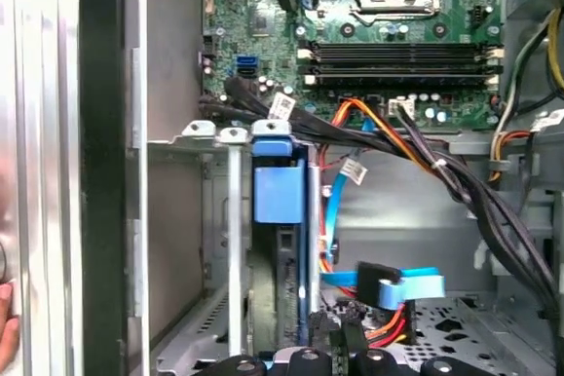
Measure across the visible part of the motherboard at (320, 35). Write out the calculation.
Actual span: about 24.1 cm
Opposite edges: (204, 35), (500, 35)
Apparent span = 500 - 204 = 296 px
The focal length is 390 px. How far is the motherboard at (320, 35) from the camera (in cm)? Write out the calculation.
Depth = focal length * actual span / apparent span = 390 * 24.1 / 296 = 31.8 cm
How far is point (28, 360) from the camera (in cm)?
35.1
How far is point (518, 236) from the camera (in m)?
0.23
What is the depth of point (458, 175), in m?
0.26
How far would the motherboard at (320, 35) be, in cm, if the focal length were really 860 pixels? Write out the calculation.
Depth = focal length * actual span / apparent span = 860 * 24.1 / 296 = 70.0 cm
